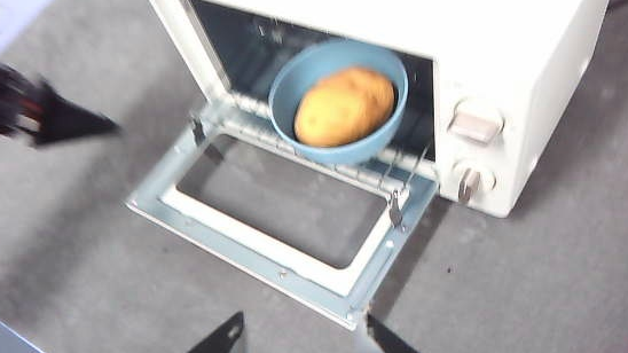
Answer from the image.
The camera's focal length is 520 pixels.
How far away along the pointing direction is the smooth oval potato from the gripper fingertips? 32.6 centimetres
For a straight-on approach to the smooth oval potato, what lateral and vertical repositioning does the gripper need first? 3.8 centimetres to the right, then 0.9 centimetres up
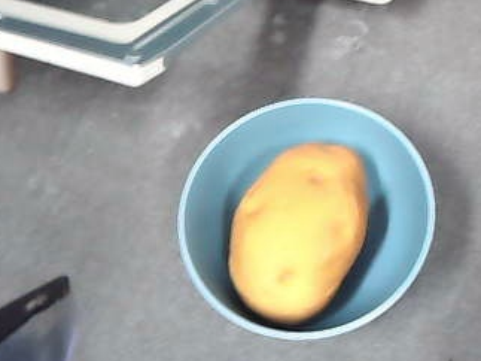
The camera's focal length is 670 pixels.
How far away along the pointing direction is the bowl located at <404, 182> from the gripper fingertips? 19.3 centimetres
